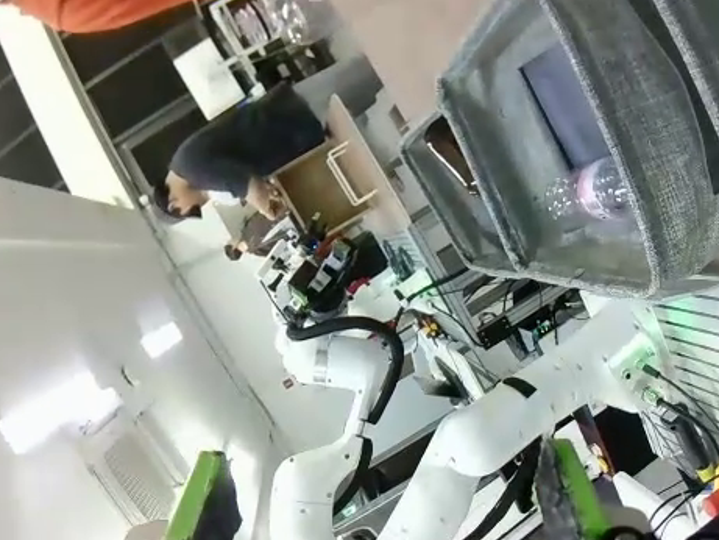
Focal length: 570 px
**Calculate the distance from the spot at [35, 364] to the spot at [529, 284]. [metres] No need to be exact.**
approx. 2.4m

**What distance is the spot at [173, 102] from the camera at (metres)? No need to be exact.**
approx. 5.6m

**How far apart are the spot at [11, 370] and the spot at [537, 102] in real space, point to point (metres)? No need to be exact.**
approx. 2.6m

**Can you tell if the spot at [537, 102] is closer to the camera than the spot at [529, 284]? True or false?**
true

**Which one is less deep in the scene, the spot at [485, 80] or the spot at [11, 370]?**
the spot at [485, 80]

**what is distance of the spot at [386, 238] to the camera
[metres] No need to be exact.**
approx. 2.9m

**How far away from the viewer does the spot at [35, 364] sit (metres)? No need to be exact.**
approx. 2.5m

